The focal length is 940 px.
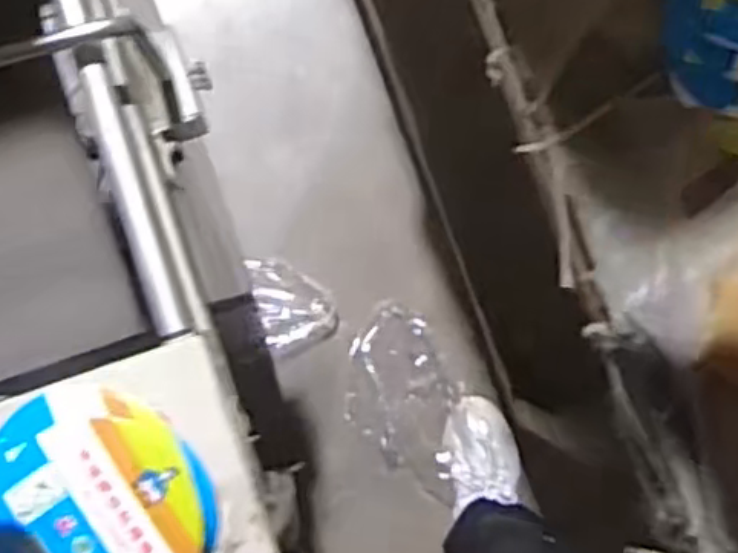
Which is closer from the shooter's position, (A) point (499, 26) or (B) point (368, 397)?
(A) point (499, 26)

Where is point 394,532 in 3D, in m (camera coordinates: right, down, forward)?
(0.028, 0.321, 1.245)

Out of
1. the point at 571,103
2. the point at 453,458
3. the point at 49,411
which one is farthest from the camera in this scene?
the point at 453,458

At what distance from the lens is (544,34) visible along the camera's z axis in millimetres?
654

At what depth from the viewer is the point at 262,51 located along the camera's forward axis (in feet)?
4.097

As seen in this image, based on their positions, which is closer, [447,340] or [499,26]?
[499,26]

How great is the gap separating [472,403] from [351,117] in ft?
1.298

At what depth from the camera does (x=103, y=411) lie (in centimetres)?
50.6

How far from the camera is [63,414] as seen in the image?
501mm

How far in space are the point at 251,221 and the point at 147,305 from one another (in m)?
0.722

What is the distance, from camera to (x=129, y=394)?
0.521m

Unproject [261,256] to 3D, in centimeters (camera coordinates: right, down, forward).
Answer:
(-14.3, -2.6, 123.8)

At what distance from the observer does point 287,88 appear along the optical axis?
1.245 m

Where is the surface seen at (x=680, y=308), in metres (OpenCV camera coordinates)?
(0.202, 0.019, 0.657)

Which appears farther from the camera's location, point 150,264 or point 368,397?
point 368,397

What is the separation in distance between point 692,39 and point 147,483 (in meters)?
0.450

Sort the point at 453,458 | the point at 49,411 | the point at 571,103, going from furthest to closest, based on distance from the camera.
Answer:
the point at 453,458 → the point at 571,103 → the point at 49,411

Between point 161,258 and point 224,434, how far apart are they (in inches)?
4.11

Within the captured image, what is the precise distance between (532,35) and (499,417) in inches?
26.68

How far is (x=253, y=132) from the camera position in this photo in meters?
1.245

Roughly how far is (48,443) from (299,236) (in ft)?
2.519

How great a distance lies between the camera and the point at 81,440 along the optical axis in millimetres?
500

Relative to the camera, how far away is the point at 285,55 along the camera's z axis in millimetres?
1249
